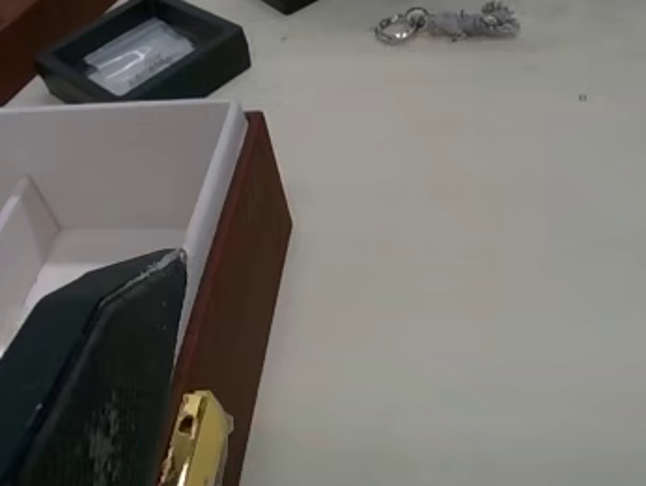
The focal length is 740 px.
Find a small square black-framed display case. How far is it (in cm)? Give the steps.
Pixel: (217, 60)
Edges: (48, 49), (246, 41)
Size in pixels = sqrt((246 - 48)**2 + (49 - 41)**2) = 198 px
Real size ~ 9.0 cm
Depth = focal length * real size / size in pixels = 740 * 9.0 / 198 = 33.6 cm
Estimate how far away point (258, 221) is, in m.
0.223
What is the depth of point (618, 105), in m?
0.285
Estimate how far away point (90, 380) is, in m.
0.068
